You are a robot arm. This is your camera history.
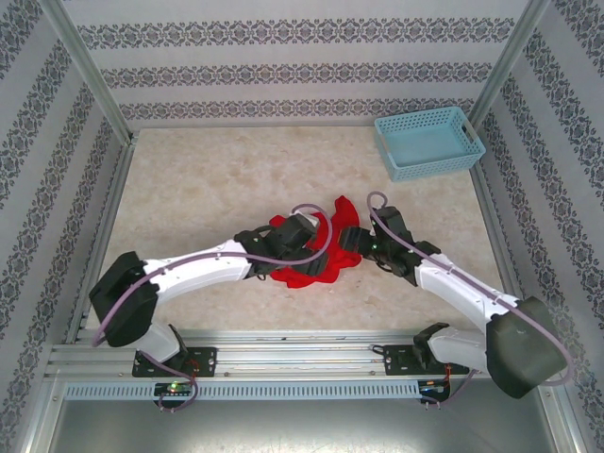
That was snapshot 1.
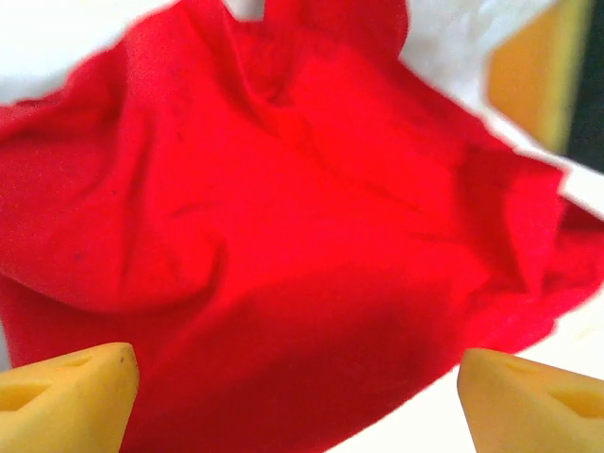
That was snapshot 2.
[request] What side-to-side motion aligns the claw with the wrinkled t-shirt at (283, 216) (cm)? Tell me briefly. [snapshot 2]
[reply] Looks like 0.8cm left.
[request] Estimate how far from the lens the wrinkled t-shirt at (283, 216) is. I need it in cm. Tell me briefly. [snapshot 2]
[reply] Approximately 19.5cm.
